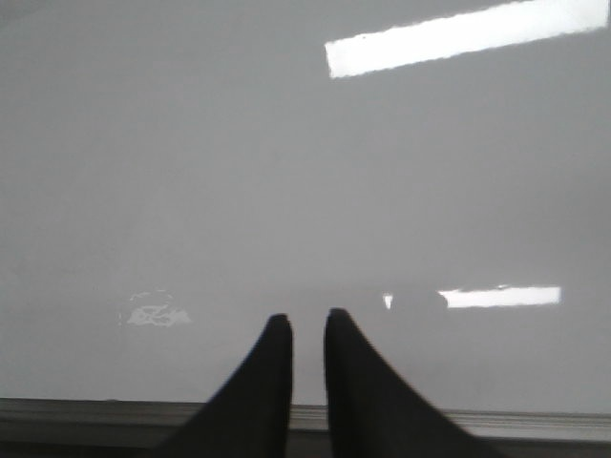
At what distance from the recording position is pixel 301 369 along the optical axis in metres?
0.368

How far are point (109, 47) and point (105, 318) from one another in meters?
0.257

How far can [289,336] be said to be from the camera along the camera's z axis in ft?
0.346

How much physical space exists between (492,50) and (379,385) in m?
0.356

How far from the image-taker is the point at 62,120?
0.456m

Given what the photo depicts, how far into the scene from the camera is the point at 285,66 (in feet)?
1.341

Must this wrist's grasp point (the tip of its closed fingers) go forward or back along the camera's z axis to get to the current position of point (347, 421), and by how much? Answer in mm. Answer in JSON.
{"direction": "back", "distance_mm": 36}

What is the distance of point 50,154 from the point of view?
17.84 inches

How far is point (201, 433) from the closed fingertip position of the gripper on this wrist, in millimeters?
53

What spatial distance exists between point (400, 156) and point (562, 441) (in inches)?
9.08

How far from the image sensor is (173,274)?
1.326 feet

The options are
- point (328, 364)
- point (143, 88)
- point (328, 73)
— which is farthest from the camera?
point (143, 88)

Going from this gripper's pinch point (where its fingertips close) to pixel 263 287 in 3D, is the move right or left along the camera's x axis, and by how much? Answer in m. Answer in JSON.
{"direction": "left", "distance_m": 0.038}

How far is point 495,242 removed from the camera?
13.73 inches

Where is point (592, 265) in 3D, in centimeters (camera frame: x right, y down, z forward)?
(19.9, 3.3, 33.2)

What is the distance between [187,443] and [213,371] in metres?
0.339

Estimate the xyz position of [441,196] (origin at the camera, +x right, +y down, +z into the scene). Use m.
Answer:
(0.102, -0.018, 0.362)

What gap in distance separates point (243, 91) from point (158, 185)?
0.114m

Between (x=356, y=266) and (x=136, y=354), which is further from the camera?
(x=136, y=354)

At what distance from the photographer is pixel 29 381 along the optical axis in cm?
42.0

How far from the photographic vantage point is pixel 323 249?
0.378 metres

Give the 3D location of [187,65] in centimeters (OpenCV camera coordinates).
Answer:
(-11.2, -14.1, 43.2)

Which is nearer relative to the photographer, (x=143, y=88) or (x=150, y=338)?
(x=150, y=338)

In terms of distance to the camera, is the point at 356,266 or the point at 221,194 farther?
the point at 221,194

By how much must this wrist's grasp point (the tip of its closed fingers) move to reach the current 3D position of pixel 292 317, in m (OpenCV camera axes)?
(-0.014, 0.047, 0.258)

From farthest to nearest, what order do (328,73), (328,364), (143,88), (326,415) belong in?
(143,88)
(328,73)
(326,415)
(328,364)

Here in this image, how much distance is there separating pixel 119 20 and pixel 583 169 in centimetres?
42.9
